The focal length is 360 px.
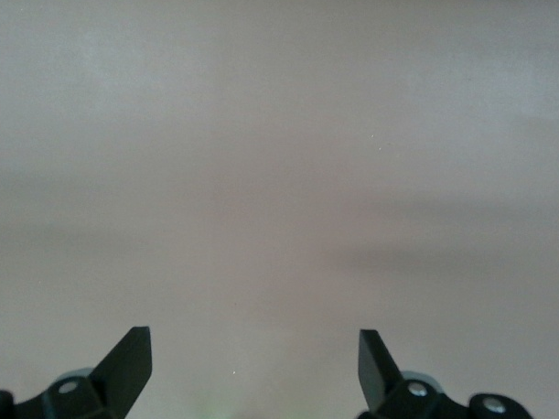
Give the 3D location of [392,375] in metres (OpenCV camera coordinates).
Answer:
(0.037, 0.054, 0.114)

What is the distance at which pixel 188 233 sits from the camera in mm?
599

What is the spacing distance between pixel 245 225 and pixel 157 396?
1.276 ft

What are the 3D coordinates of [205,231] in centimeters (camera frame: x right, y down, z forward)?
(-12.5, 3.8, 59.8)

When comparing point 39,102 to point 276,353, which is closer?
point 39,102

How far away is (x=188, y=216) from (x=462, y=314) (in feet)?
1.670

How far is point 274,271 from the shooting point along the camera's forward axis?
0.612 metres

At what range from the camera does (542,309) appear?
616mm

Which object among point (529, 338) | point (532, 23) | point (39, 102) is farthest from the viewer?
point (529, 338)

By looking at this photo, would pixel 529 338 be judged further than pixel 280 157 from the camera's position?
Yes

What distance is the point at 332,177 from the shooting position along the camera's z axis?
1.871 ft

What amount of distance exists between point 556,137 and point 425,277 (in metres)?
0.300

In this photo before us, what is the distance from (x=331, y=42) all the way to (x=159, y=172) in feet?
1.098

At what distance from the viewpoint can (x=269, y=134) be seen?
55.7cm

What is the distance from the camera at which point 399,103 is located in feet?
1.775

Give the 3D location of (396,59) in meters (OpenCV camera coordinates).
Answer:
(0.175, -0.226, 0.525)

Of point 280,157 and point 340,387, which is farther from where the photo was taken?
point 340,387

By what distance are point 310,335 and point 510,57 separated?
55.3 centimetres

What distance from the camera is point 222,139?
0.560 metres

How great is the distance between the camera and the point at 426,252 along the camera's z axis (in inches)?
23.52

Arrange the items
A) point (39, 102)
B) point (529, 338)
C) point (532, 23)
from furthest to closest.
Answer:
point (529, 338) > point (39, 102) > point (532, 23)

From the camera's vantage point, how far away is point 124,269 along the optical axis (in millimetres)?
617

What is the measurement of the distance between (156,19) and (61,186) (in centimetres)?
30.8
